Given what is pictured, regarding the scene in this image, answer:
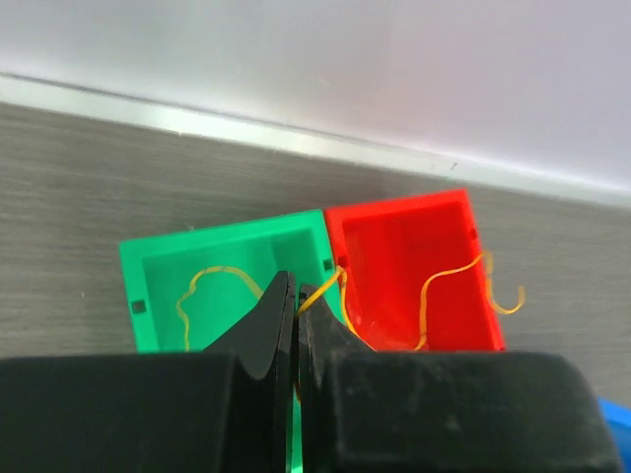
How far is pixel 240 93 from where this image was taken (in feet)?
1.006

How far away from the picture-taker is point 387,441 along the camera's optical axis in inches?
1.20

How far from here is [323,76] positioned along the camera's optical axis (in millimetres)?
283

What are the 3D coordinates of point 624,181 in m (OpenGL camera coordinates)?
(0.351, 0.062, -0.487)

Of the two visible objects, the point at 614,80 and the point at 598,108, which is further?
the point at 598,108

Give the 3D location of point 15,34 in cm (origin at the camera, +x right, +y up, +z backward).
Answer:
(-17.4, 11.7, -24.1)

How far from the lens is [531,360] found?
3.5 centimetres

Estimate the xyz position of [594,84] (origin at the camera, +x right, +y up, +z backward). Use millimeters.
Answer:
(187, 102, -288)

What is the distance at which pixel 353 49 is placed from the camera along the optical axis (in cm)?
25.3

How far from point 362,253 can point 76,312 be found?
215mm

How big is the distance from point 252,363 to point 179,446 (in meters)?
0.046

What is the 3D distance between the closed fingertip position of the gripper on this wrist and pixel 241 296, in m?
0.171

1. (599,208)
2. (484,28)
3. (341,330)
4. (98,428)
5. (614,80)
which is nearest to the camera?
(98,428)

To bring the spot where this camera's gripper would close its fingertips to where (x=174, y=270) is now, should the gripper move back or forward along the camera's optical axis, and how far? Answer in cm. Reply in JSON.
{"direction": "forward", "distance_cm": 14.4}

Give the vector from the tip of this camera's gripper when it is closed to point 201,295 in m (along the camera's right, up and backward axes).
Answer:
(-0.074, -0.023, -0.151)

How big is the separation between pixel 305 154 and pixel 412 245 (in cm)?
11.8

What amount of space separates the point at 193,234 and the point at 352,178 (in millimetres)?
174

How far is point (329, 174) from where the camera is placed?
35.8cm

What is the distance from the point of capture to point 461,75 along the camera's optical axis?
27.9cm

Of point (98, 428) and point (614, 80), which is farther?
point (614, 80)

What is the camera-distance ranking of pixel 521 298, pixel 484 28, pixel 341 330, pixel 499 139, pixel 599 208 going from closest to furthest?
pixel 341 330 → pixel 484 28 → pixel 499 139 → pixel 521 298 → pixel 599 208

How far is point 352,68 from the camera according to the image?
0.273 metres

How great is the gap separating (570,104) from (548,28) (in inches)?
4.12

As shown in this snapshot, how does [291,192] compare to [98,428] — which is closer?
[98,428]

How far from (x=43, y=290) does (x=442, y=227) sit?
0.281 metres

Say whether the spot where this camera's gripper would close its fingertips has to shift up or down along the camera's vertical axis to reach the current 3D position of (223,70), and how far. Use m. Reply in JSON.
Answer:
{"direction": "up", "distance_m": 0.128}

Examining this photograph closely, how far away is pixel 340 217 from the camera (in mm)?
268
